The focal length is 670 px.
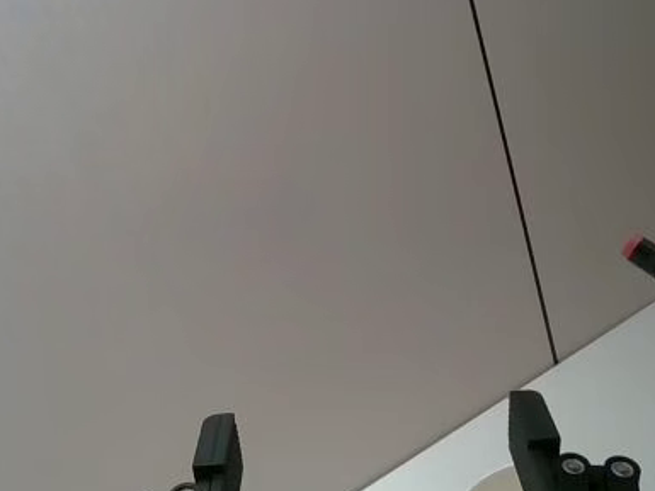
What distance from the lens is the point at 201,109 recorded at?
0.458m

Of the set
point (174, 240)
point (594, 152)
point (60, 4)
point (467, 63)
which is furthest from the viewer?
point (594, 152)

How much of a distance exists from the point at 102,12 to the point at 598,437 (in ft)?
1.549

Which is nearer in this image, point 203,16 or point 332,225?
point 203,16

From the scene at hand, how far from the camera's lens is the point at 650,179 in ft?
2.183

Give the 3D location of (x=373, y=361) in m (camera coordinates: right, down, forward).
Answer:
(0.039, 0.096, 0.564)

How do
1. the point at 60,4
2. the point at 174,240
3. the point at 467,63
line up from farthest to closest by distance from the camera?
the point at 467,63
the point at 174,240
the point at 60,4

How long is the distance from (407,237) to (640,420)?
23.3cm

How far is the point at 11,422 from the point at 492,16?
1.548 feet

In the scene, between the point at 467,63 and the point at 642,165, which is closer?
the point at 467,63

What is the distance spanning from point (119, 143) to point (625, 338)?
18.91 inches

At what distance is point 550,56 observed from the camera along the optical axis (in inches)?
22.77

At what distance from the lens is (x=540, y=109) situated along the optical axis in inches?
23.08

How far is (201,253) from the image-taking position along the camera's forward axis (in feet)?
1.576

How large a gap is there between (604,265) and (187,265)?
41.7 cm

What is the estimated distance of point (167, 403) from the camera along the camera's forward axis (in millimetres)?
494

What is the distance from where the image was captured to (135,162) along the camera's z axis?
0.447 m

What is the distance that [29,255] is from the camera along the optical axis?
0.431 m

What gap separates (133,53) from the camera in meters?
0.431

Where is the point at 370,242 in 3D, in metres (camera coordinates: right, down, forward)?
(0.035, -0.003, 0.540)

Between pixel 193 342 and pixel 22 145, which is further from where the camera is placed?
pixel 193 342

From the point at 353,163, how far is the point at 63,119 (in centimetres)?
21.0

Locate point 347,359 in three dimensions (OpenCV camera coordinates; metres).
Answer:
(0.017, 0.093, 0.553)
